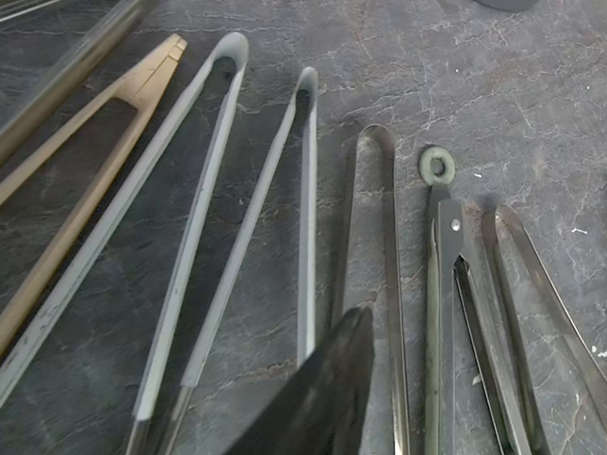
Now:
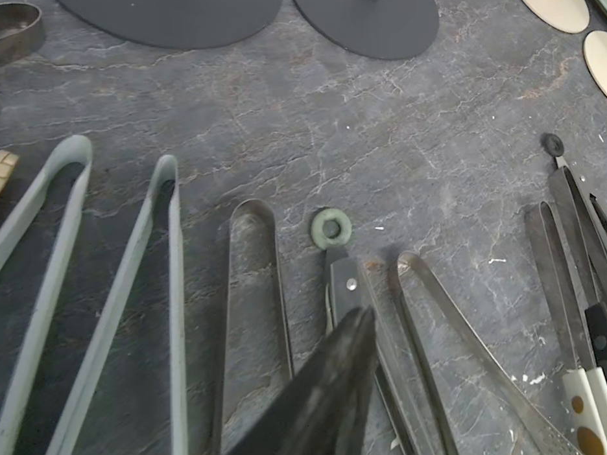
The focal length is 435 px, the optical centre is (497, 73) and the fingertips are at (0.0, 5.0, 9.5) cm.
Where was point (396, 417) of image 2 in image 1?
[482, 355]
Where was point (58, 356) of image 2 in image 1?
[209, 232]
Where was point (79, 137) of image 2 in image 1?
[238, 34]
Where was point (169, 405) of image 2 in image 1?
[295, 298]
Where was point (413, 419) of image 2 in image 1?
[498, 360]
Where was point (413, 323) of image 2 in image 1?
[504, 272]
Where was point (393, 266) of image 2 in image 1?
[489, 215]
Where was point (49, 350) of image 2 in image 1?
[205, 225]
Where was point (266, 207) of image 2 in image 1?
[387, 134]
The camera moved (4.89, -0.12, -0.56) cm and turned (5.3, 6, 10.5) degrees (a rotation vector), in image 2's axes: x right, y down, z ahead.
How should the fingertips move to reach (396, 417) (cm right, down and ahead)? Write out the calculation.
Match in image 1: (482, 355)
Lens distortion: small
With the camera's turn undone = (482, 355) rotated by (-5.3, -6, -10.5) degrees = (493, 419)
Parallax in x = 493 - 396 = 97 px
Pixels from centre = 493 - 497 = -4 px
Depth = (focal length * move right - pixels from centre * move ahead) / parallax = (435 * 4.89 - (-4) * (-0.56)) / 97 = (2127.15 - 2.24) / 97 = 2124.91 / 97 = 21.9 cm
Right of the camera ~ -5.1 cm
Down from the camera ~ 16.2 cm
From the fingertips = (right, down, depth) - fingertips = (-5.1, 16.2, 21.9) - (0.0, 5.0, 9.5) = (-5.1, 11.2, 12.4) cm
Is that point where the fingertips would close? no
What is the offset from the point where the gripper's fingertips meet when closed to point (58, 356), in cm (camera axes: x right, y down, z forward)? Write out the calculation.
Match in image 1: (209, 232)
Lens distortion: small
With the camera's turn undone = (209, 232) rotated by (-5.3, -6, -10.5) degrees = (166, 356)
Parallax in x = 166 - 58 = 108 px
Pixels from centre = 166 - 497 = -331 px
Depth = (focal length * move right - pixels from centre * move ahead) / parallax = (435 * 4.89 - (-331) * (-0.56)) / 108 = (2127.15 - 185.36) / 108 = 1941.79 / 108 = 18.0 cm
Right of the camera ~ -18.3 cm
Down from the camera ~ 11.0 cm
From the fingertips = (right, down, depth) - fingertips = (-18.3, 11.0, 18.0) - (0.0, 5.0, 9.5) = (-18.3, 6.0, 8.5) cm
Is that point where the fingertips would close? no
